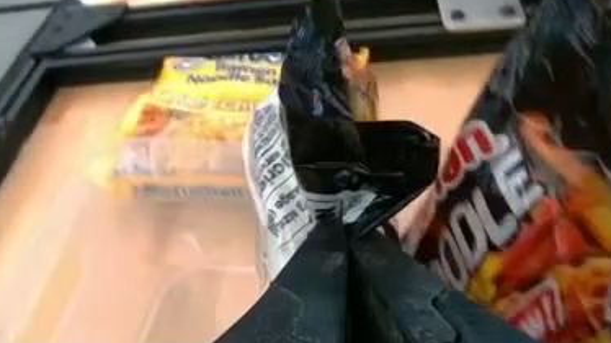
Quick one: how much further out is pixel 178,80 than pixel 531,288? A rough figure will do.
19 centimetres.

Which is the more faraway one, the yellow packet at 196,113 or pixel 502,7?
I'd go with pixel 502,7.

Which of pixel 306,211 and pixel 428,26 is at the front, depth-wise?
That's pixel 306,211.

